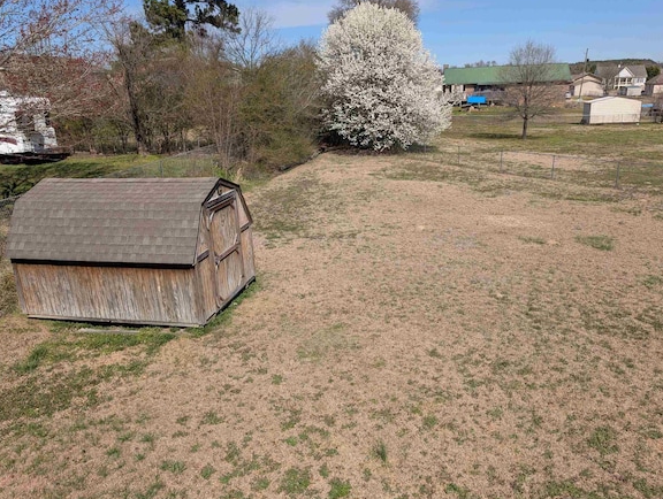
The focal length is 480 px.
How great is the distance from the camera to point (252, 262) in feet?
36.2

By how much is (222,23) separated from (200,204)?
3080 cm

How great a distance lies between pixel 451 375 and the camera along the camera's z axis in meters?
7.42

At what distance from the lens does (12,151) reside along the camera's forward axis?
89.1 ft

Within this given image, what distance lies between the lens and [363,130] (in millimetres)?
30449

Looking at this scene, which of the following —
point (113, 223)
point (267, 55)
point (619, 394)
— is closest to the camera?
point (619, 394)

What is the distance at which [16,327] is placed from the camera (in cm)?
911

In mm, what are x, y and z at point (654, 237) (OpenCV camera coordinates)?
(9223, -343, 13628)

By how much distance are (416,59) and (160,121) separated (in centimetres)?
1577

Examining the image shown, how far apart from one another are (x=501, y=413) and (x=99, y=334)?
709 centimetres

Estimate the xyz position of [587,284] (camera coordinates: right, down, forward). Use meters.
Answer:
(5.70, 0.78, 10.61)

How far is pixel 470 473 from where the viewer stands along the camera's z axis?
5504 millimetres

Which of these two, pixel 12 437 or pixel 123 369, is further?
pixel 123 369

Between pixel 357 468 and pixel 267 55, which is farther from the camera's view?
pixel 267 55

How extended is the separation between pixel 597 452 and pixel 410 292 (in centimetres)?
514

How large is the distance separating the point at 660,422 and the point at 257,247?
10.2 metres

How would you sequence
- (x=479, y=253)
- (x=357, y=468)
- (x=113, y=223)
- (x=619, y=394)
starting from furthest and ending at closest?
(x=479, y=253), (x=113, y=223), (x=619, y=394), (x=357, y=468)

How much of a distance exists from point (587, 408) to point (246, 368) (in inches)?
199

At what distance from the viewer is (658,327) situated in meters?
8.69

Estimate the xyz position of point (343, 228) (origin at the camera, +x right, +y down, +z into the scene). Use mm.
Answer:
(388, -683, 15308)

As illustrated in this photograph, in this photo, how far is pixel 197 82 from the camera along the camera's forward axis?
22161 mm

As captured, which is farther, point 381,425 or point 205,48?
point 205,48

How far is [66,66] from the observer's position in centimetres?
1583
